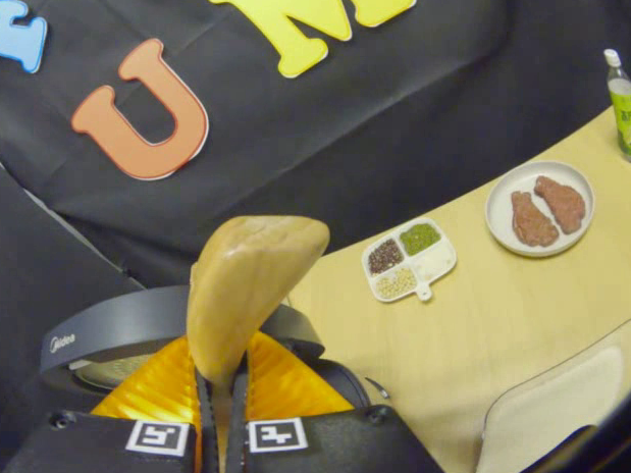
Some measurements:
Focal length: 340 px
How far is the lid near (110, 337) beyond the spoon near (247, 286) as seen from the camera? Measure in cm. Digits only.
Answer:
5.8
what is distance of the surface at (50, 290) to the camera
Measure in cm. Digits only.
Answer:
64.7
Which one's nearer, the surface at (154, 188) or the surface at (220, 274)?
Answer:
surface at (220, 274)
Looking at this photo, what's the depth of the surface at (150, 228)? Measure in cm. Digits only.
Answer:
70.7
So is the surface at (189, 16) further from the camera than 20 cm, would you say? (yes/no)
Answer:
Yes
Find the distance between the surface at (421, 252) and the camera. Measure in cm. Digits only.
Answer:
59.4
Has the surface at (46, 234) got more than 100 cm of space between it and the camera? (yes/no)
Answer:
No
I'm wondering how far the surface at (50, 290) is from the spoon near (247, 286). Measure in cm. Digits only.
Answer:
88.3
